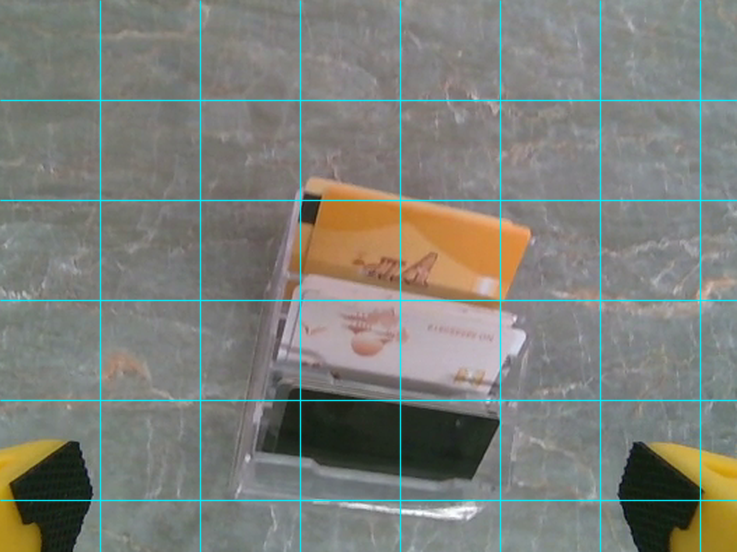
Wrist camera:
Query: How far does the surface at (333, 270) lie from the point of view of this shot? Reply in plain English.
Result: Its depth is about 220 mm.
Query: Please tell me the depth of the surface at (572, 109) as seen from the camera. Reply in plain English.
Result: 342 mm, roughly.
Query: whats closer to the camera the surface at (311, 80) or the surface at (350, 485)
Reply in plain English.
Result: Closer: the surface at (350, 485)
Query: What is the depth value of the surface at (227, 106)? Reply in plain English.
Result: Around 283 mm.
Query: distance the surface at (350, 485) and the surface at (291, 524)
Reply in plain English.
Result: It's about 29 mm.
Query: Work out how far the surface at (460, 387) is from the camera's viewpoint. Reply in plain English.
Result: Estimated at 229 mm.
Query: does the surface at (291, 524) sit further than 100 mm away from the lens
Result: Yep.
